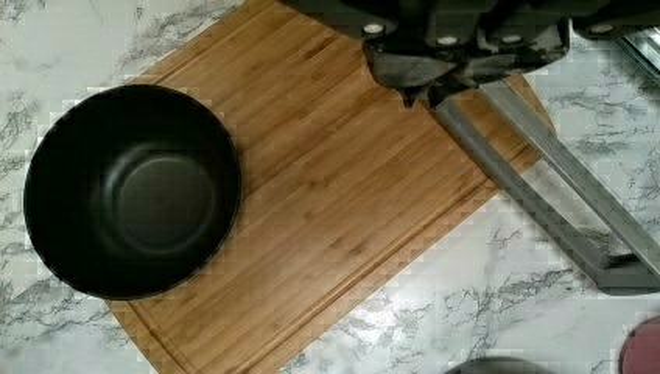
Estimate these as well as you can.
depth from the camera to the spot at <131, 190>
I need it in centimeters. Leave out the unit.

43.7

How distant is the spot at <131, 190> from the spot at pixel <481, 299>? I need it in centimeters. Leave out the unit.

32.9

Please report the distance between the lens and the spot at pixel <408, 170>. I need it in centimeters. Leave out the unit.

43.6

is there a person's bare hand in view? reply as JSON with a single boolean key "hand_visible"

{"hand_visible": false}

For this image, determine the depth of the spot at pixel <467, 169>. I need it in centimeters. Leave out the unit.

43.4

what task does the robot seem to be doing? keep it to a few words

unclear, maybe handling kitchen items

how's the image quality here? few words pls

a bit soft, with blocky compression artifacts

